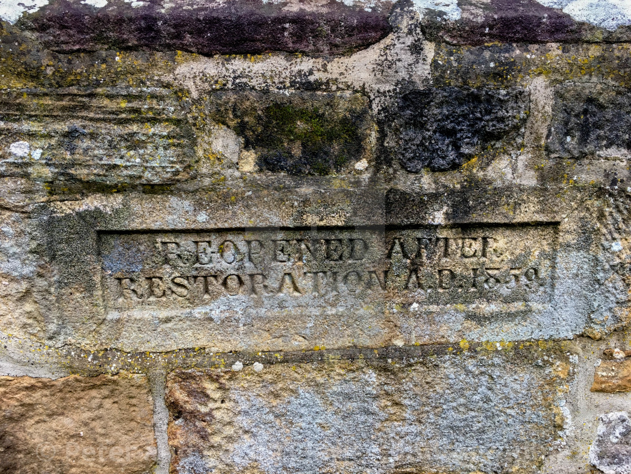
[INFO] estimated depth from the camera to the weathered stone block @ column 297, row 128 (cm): 72.3
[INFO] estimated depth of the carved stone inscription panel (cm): 79.1
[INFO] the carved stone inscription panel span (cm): 68.7
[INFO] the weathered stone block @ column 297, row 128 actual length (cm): 22.7
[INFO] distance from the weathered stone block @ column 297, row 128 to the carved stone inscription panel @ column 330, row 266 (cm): 21.4
